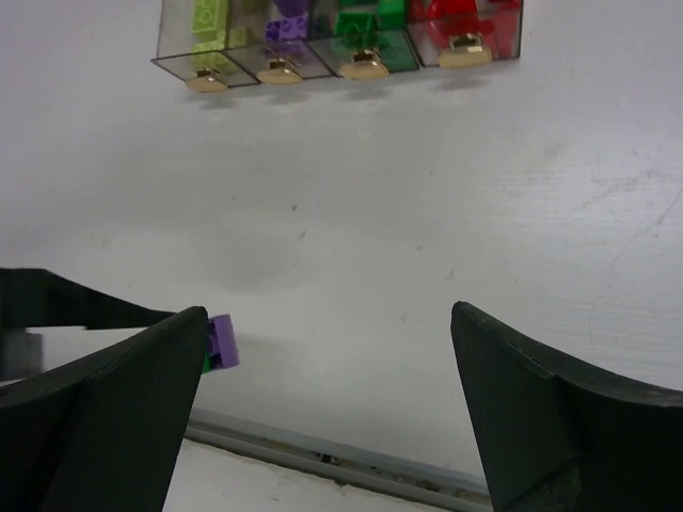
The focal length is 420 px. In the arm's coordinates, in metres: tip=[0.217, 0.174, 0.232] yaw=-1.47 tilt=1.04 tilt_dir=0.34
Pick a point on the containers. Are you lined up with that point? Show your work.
Containers: at (320, 66)
Going straight down, the gripper lands at: (437, 309)
Offset right in the image: about -0.087 m
Offset up in the image: about 0.214 m
Image right, in the arm's axes = (cos(yaw), sin(yaw)) = (cos(-1.47), sin(-1.47)) = (0.101, -0.995)
Image up, in the arm's axes = (-sin(yaw), cos(yaw)) = (0.995, 0.101)
Move = offset right * image right + offset up * image up = -0.087 * (0.101, -0.995) + 0.214 * (0.995, 0.101) = (0.204, 0.108) m
New position = tip + move = (0.217, 0.174) + (0.204, 0.108) = (0.421, 0.282) m
Length of the move = sqrt(0.204^2 + 0.108^2) = 0.231 m
Lined up (within 0.02 m)? 0.231 >= 0.02, so no
